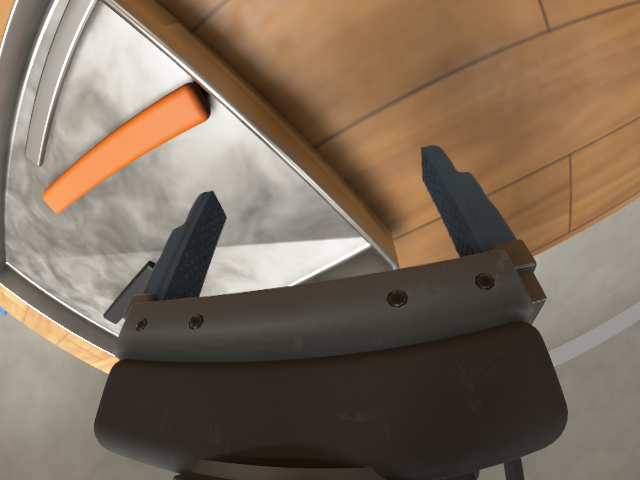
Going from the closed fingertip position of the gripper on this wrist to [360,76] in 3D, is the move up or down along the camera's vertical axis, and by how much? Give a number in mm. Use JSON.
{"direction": "up", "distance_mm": 77}

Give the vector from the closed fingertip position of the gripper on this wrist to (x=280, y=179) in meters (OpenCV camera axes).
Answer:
(-0.028, -0.017, 0.073)

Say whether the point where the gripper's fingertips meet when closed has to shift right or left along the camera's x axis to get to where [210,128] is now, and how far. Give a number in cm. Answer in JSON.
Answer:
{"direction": "left", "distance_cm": 7.6}

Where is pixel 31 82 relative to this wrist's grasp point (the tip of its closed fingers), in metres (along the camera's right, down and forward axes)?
(-0.241, -0.103, -0.013)

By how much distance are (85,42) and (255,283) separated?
0.284 m

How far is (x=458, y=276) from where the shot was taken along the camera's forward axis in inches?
2.46

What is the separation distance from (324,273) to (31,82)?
33.9cm

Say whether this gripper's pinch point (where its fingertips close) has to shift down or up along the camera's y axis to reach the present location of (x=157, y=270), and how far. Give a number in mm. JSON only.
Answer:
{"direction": "down", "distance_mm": 43}

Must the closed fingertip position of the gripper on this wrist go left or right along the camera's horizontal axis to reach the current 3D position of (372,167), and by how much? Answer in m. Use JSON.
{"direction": "right", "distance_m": 0.043}

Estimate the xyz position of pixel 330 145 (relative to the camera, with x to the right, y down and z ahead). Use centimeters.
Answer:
(0.8, -6.9, 21.0)

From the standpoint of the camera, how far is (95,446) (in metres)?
2.499

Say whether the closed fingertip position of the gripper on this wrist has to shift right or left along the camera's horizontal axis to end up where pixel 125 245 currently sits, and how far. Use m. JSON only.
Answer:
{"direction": "left", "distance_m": 0.211}

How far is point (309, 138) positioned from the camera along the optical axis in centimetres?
20.5

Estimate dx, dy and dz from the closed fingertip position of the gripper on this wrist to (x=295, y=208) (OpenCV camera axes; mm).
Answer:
(-18, 4, 94)

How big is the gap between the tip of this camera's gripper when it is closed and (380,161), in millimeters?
88

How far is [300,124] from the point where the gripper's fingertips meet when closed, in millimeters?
70

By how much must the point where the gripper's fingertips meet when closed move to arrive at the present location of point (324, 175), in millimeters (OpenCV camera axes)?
(5, -14, 45)

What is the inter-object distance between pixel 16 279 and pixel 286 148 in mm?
544

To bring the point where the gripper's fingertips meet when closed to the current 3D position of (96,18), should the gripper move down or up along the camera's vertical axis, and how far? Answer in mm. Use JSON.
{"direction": "up", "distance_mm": 121}

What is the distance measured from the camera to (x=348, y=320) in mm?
62
